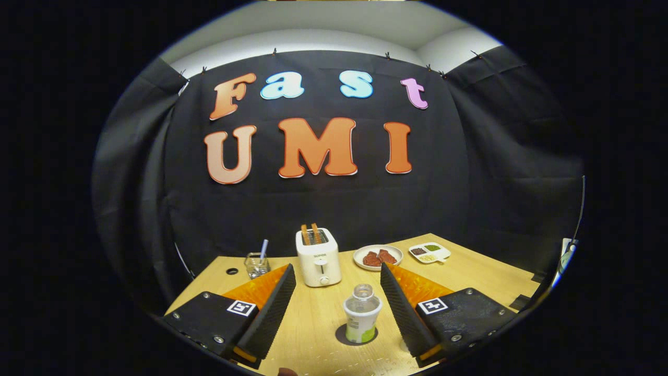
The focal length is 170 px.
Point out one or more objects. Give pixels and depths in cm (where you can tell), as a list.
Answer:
- white toaster [317,258]: 39.6 cm
- dark round coaster [342,337]
- clear glass cup [257,265]
- small divided dish [429,251]: 57.5 cm
- small clear bottle [361,315]

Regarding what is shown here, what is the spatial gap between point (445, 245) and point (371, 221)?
369 mm

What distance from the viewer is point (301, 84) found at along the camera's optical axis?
0.676 metres

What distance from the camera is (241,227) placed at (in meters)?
0.670

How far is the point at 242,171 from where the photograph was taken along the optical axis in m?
0.647

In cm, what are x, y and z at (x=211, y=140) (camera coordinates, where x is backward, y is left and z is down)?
(-60.7, 60.1, -29.7)

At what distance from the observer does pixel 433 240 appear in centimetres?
69.9

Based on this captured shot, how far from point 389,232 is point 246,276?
66.2cm

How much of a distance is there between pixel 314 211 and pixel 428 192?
613 mm

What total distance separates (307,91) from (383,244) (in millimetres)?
937

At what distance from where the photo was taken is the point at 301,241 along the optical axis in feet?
1.549

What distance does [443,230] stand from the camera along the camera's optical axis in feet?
2.901

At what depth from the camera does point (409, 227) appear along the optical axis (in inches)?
32.44

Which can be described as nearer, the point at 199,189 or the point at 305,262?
the point at 305,262

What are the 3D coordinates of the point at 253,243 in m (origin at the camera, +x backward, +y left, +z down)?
(-0.685, 0.385, 0.252)

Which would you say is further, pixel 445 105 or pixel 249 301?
pixel 445 105

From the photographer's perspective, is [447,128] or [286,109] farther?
[447,128]

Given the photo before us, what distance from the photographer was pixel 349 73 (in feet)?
2.364
